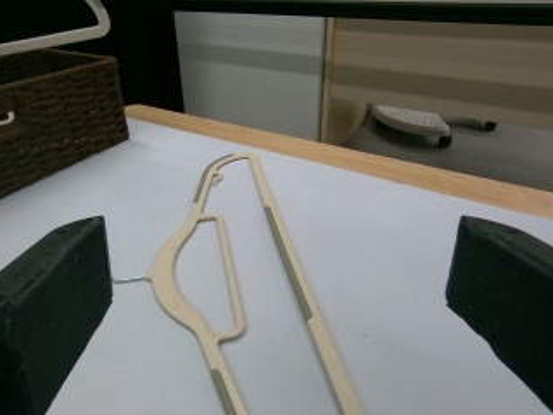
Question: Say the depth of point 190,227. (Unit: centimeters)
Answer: 37.1 centimeters

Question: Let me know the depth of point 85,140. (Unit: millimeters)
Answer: 491 millimeters

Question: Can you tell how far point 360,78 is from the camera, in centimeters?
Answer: 147.9 centimeters

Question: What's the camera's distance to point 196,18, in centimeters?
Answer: 156.2 centimeters

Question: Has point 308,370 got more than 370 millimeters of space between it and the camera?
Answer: no

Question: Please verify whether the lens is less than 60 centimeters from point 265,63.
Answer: no

